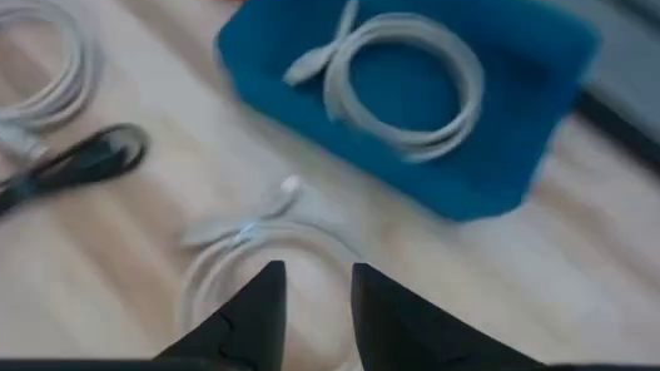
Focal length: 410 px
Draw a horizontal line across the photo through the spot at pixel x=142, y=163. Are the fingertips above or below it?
Below
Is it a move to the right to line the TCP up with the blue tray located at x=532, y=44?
Yep
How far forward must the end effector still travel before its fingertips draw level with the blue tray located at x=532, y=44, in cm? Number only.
28.8
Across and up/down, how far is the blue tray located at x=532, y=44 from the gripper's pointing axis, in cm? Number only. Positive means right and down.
21.0, -6.7
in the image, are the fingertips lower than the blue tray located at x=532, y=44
Yep
